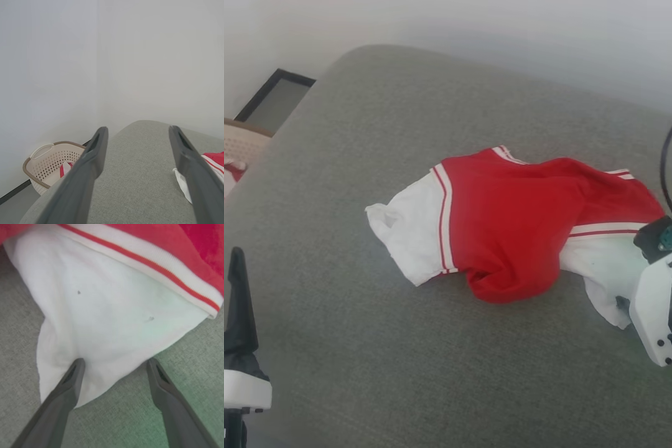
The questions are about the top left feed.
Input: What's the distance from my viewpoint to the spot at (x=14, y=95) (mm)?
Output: 589
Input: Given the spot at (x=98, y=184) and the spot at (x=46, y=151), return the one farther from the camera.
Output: spot at (x=46, y=151)
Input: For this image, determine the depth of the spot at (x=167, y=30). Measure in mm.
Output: 558
